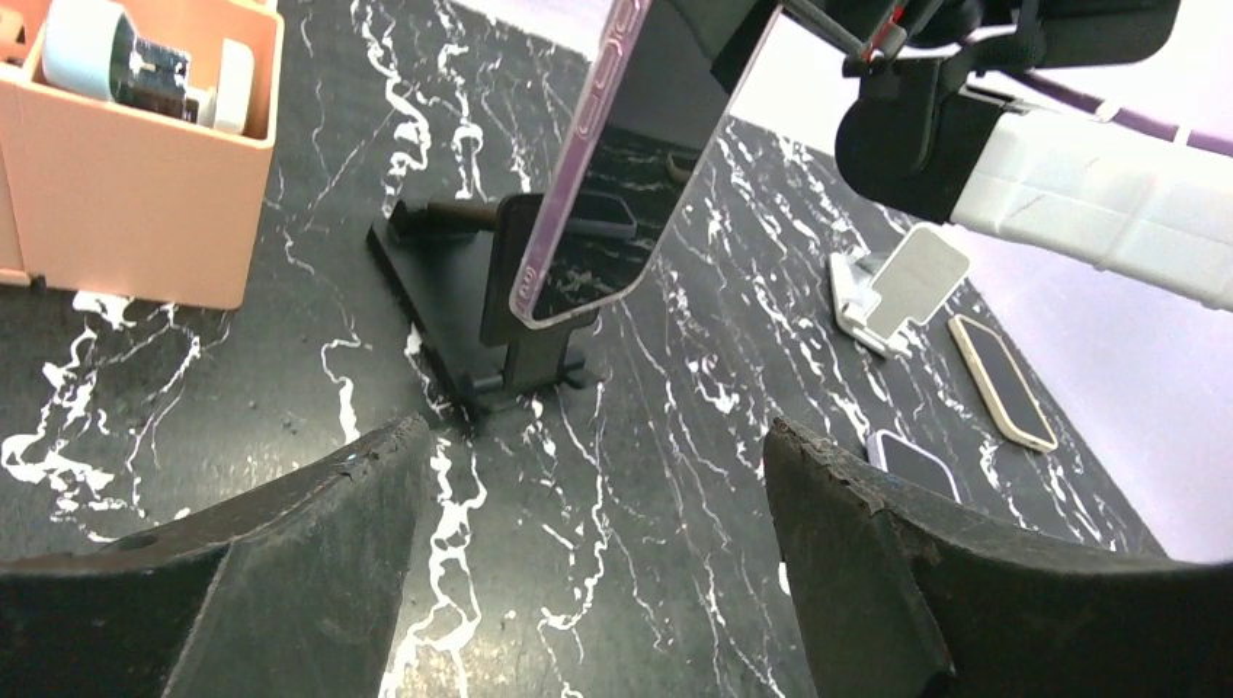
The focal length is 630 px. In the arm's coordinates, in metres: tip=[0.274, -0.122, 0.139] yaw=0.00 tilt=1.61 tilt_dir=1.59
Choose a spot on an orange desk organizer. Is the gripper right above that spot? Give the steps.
Orange desk organizer: pixel (130, 185)
Spot straight below the gripper: (421, 605)
Error right in the picture ≈ -0.137 m
Error up in the picture ≈ 0.092 m
Picture right, in the arm's axes = (cos(yaw), sin(yaw)) = (cos(0.00), sin(0.00)) = (1.000, 0.000)
Picture up, in the arm's axes = (-sin(yaw), cos(yaw)) = (0.000, 1.000)
Move = error right · picture right + error up · picture up = -0.137 · (1.000, 0.000) + 0.092 · (0.000, 1.000) = (-0.137, 0.092) m
Target = tip + move = (0.274, -0.122) + (-0.137, 0.092) = (0.137, -0.030) m
Distance to move = √((-0.137)² + 0.092²) = 0.165 m
Lined up (within 0.02 m)? 0.165 ≥ 0.02, so no
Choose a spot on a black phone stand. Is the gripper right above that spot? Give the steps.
Black phone stand: pixel (447, 246)
Spot straight below the gripper: (421, 605)
Error right in the picture ≈ -0.025 m (measured parallel to the ground, though from here the point appears right of the landing spot)
Error up in the picture ≈ 0.184 m
Picture right, in the arm's axes = (cos(yaw), sin(yaw)) = (cos(0.00), sin(0.00)) = (1.000, 0.000)
Picture up, in the arm's axes = (-sin(yaw), cos(yaw)) = (0.000, 1.000)
Move = error right · picture right + error up · picture up = -0.025 · (1.000, 0.000) + 0.184 · (0.000, 1.000) = (-0.025, 0.184) m
Target = tip + move = (0.274, -0.122) + (-0.025, 0.184) = (0.249, 0.062) m
Distance to move = √((-0.025)² + 0.184²) = 0.186 m
Lined up (within 0.02 m)? 0.186 ≥ 0.02, so no
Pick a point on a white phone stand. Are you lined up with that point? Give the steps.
White phone stand: pixel (892, 287)
Spot straight below the gripper: (421, 605)
Error right in the picture ≈ 0.318 m
Error up in the picture ≈ 0.298 m
Picture right, in the arm's axes = (cos(yaw), sin(yaw)) = (cos(0.00), sin(0.00)) = (1.000, 0.000)
Picture up, in the arm's axes = (-sin(yaw), cos(yaw)) = (0.000, 1.000)
Move = error right · picture right + error up · picture up = 0.318 · (1.000, 0.000) + 0.298 · (0.000, 1.000) = (0.318, 0.298) m
Target = tip + move = (0.274, -0.122) + (0.318, 0.298) = (0.592, 0.176) m
Distance to move = √(0.318² + 0.298²) = 0.436 m
Lined up (within 0.02 m)? 0.436 ≥ 0.02, so no
